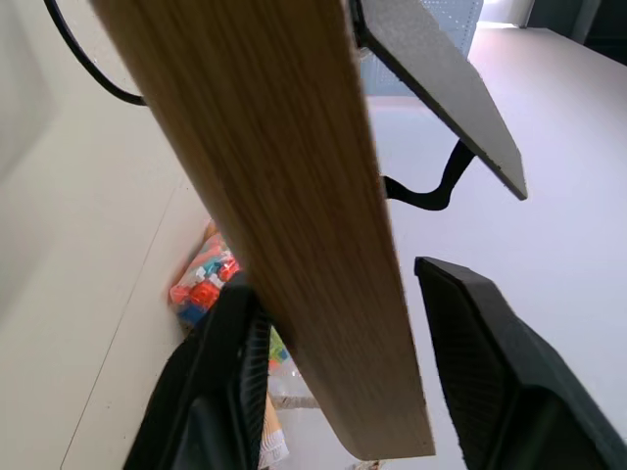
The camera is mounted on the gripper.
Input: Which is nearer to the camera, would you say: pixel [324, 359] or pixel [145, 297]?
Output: pixel [324, 359]
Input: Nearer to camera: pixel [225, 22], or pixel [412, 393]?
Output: pixel [225, 22]
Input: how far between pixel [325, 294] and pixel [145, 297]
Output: approximately 0.332 m
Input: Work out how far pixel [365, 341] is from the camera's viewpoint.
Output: approximately 0.081 m
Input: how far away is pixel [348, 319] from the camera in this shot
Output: approximately 0.076 m
